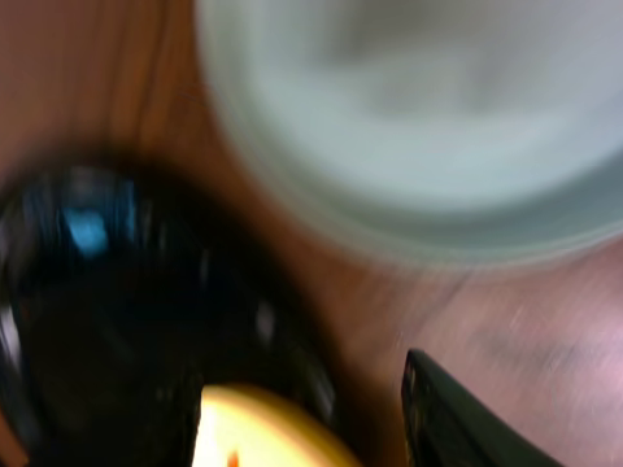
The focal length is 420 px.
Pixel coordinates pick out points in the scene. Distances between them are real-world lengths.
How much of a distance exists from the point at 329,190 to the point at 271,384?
4.73 inches

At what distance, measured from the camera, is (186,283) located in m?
0.24

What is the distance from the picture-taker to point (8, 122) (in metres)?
0.28

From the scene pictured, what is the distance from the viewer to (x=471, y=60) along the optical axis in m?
0.15

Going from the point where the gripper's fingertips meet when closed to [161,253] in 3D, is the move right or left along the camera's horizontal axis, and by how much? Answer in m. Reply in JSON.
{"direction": "left", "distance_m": 0.085}

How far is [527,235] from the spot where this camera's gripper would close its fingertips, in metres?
0.11

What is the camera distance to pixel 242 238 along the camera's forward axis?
22.2 centimetres

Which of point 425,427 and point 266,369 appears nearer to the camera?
point 425,427

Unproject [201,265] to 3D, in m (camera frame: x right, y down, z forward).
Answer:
(-0.062, 0.018, 0.237)

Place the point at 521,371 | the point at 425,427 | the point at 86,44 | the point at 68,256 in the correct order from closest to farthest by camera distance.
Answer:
the point at 425,427 < the point at 521,371 < the point at 86,44 < the point at 68,256

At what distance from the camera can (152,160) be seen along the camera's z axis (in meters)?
0.23

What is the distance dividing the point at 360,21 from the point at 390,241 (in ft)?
0.29

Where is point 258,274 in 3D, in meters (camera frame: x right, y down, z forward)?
(-0.028, 0.022, 0.225)

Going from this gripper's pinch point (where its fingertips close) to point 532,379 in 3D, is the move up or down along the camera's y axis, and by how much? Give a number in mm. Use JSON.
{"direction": "down", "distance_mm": 28}

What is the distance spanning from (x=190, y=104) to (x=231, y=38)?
0.147ft

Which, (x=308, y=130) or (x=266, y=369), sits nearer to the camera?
(x=308, y=130)

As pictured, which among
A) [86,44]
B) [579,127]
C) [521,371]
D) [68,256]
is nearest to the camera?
[579,127]

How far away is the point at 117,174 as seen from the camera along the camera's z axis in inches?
9.68

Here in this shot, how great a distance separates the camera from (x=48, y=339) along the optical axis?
0.33 m

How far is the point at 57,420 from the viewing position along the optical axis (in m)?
0.36

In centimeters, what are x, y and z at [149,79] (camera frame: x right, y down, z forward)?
(-8.6, -8.1, 21.9)

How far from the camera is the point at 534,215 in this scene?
0.515ft

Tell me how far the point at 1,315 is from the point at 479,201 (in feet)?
1.25

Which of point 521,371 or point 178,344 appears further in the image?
point 178,344

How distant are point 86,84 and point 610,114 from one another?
0.834 feet

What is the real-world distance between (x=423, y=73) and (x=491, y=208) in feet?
0.19

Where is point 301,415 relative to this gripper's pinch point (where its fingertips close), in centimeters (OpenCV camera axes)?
(-0.2, 6.5, 13.5)
